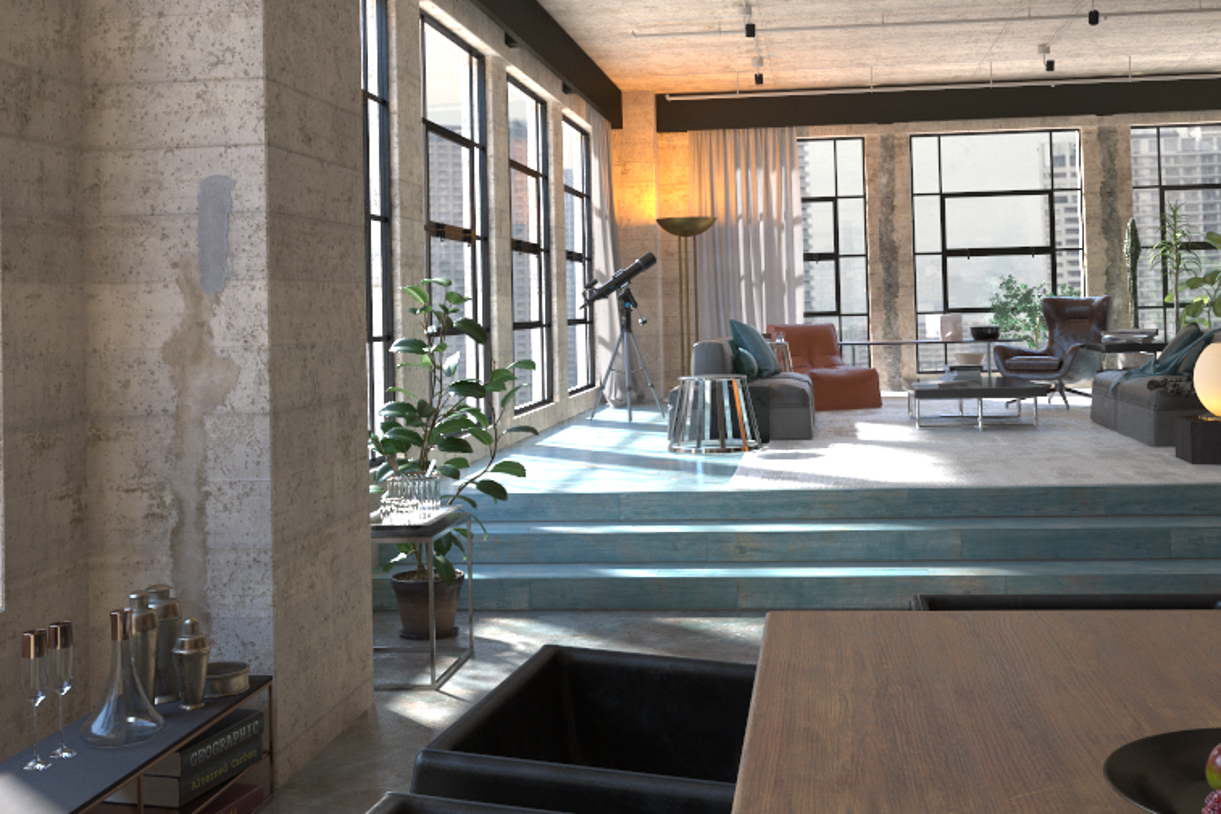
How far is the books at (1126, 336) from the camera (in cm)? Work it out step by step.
Opposite edges: (1102, 336), (1157, 337)
True span ≈ 42.2 cm
Span in the image = √((1157 − 1102)² + (337 − 336)²) = 55 px
Focal length ≈ 1430 px
Distance = focal length × true span / span in the image = 1430 × 42.2 / 55 = 1097.2 cm
